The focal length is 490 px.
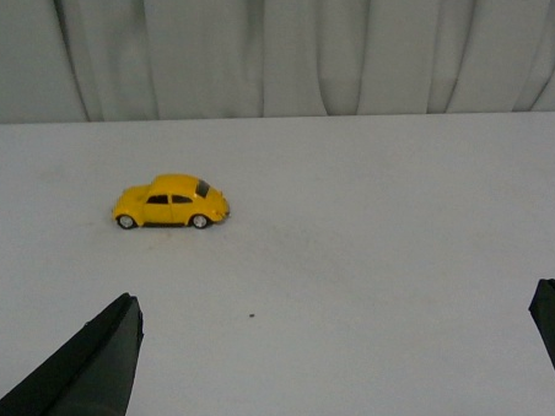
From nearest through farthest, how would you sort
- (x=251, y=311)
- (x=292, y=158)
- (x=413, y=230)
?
(x=251, y=311) < (x=413, y=230) < (x=292, y=158)

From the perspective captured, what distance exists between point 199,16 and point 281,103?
0.16m

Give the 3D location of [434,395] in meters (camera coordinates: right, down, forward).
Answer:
(0.117, 0.140, 0.370)

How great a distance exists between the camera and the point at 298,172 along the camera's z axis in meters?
0.63

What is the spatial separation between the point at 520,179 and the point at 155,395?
1.725 ft

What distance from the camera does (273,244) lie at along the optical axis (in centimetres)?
52.2

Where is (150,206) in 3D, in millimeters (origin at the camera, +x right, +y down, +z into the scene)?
(-130, -2, 502)

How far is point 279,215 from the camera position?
570mm

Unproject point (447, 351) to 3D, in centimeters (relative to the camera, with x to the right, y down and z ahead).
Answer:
(13.9, 11.8, 40.5)

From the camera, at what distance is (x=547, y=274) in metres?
0.48

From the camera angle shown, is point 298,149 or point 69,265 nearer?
point 69,265

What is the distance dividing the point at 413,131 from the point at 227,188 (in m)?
0.28

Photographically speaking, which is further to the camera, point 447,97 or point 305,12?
point 447,97

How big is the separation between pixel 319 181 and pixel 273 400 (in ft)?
1.05

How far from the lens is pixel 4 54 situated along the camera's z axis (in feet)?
2.05

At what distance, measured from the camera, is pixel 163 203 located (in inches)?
19.73

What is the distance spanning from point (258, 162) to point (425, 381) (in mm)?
356

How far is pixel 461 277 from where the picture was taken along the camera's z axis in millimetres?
478

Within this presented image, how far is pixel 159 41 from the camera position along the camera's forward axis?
61.9cm

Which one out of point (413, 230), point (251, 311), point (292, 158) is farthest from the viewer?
point (292, 158)

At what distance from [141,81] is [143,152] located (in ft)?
0.32

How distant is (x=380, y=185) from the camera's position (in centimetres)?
62.7

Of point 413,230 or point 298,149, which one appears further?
point 298,149
